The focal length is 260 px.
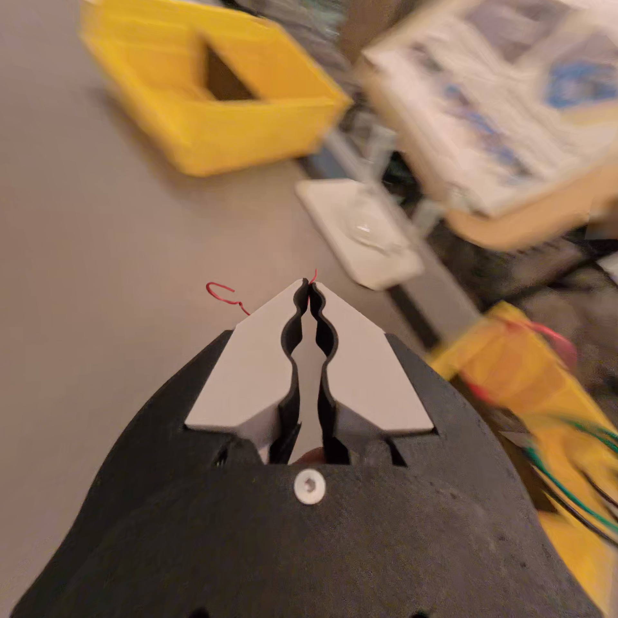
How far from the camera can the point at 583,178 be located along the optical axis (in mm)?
253

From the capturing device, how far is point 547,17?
0.289 meters

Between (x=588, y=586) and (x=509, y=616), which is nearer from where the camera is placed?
(x=509, y=616)

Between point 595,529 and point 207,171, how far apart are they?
1.900 feet

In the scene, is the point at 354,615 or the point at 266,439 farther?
the point at 266,439

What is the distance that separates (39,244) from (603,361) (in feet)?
11.363

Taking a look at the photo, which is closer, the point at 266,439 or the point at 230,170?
the point at 266,439

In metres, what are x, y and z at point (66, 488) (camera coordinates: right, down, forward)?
(-0.178, 0.132, 0.191)

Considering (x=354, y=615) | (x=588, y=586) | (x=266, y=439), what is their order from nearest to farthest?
1. (x=354, y=615)
2. (x=266, y=439)
3. (x=588, y=586)

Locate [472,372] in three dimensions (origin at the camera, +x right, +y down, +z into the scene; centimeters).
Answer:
(26.3, 10.3, 41.9)

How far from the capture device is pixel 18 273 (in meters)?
0.236

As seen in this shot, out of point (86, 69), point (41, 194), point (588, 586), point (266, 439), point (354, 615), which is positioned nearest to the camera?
point (354, 615)

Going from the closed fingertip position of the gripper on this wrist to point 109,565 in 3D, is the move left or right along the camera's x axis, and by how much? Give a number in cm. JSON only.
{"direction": "left", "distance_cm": 3.1}

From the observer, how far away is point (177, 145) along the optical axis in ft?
1.024

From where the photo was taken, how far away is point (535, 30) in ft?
0.955

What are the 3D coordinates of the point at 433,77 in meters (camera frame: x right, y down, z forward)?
(0.154, -0.287, 0.321)

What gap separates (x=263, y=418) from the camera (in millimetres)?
67

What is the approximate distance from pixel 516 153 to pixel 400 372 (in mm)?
330

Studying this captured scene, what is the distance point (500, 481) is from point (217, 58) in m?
0.562

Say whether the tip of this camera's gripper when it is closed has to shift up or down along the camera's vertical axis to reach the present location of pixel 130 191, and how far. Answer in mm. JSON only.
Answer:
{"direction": "up", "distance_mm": 129}

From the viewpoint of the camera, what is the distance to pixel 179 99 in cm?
42.2

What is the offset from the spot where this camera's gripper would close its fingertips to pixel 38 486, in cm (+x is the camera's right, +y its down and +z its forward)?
(-19.4, 14.2, 3.3)

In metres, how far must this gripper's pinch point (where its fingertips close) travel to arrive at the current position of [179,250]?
0.228

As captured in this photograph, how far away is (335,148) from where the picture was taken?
0.559m

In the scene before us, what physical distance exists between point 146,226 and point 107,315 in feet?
0.390

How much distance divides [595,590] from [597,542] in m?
0.045

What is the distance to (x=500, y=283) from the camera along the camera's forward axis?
82.18 inches
